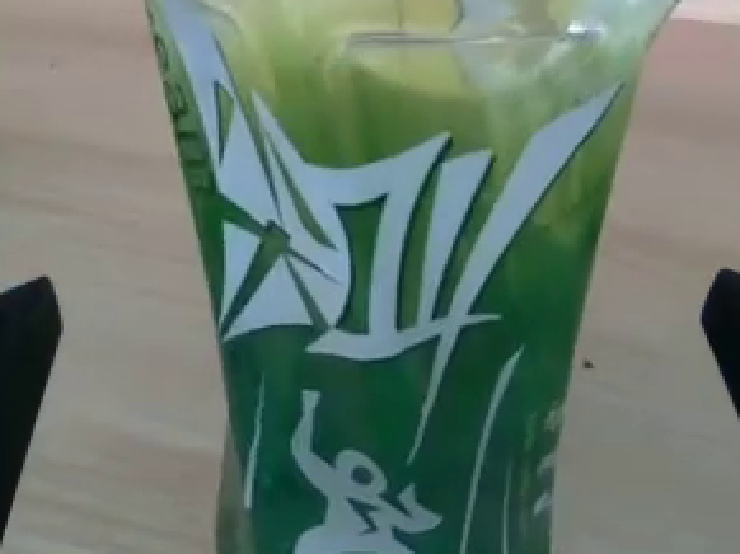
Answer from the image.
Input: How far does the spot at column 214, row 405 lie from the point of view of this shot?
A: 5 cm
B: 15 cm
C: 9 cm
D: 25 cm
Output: D
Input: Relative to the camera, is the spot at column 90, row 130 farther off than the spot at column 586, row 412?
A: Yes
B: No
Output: A
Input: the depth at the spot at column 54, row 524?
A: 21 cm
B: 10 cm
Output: A
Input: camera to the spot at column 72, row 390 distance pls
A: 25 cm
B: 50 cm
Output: A
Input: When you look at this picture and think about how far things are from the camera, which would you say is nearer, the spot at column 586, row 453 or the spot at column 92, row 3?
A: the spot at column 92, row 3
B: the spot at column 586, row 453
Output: B
